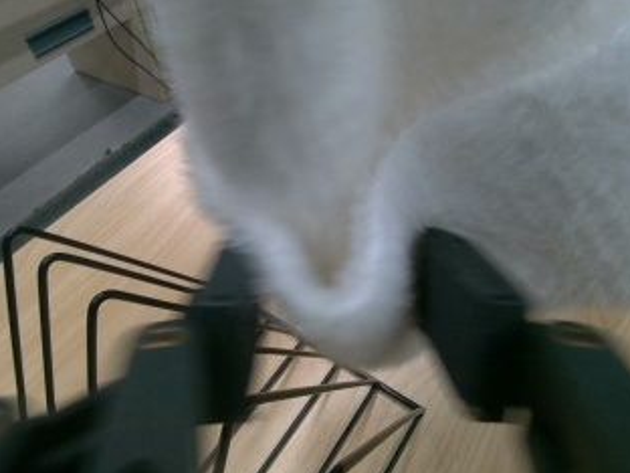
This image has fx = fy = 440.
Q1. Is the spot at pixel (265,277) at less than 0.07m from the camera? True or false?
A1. false

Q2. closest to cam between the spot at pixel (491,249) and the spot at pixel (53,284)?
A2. the spot at pixel (491,249)

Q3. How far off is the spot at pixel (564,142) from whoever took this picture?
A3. about 0.086m

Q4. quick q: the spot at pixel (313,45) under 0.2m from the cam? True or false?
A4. true

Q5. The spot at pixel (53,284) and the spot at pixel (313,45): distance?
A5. about 0.372m

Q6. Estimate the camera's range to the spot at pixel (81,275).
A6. about 0.376m

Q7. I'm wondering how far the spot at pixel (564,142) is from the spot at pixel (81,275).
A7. about 0.389m

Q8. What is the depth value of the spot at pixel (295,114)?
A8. about 0.097m

